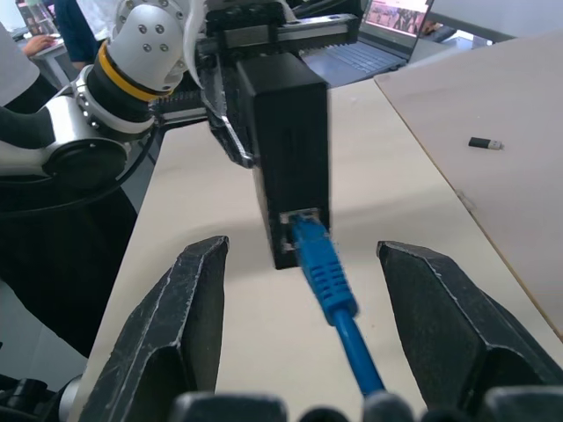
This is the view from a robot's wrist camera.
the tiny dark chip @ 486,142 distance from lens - 16.2 inches
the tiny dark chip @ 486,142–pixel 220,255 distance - 16.5 inches
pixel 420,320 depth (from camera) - 3.1 inches
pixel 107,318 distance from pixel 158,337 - 13.1 inches
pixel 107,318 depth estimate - 13.6 inches
